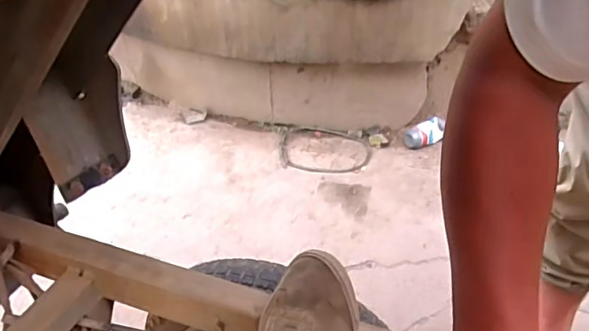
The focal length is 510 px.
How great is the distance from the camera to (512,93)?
391 millimetres

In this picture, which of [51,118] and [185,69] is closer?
[51,118]

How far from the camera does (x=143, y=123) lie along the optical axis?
1.871m

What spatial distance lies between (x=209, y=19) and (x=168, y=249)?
689 mm

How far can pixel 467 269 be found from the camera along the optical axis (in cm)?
39.7

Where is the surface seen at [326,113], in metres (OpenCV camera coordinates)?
(0.106, -0.172, 1.719)

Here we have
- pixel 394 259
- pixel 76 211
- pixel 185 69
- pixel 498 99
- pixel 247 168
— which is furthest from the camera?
pixel 185 69

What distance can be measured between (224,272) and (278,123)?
112.0 centimetres

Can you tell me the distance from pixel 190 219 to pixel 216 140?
0.412 m

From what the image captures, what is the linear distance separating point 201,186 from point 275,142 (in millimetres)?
306

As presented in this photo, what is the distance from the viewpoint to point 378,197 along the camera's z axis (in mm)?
1431

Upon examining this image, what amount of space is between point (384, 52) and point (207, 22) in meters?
0.533

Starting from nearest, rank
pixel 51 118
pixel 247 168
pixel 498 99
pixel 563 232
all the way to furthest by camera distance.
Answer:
pixel 498 99, pixel 51 118, pixel 563 232, pixel 247 168

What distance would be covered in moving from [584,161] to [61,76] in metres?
0.726

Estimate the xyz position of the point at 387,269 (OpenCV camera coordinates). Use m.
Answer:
(0.222, 0.249, 1.208)

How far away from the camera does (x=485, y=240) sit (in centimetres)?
39.0

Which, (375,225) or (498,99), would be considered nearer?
(498,99)

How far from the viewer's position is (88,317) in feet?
2.115

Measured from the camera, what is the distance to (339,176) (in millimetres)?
1532

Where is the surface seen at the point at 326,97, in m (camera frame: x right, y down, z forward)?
(0.103, -0.221, 1.676)

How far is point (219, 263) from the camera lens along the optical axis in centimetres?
71.0

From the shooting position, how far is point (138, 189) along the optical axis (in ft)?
5.032
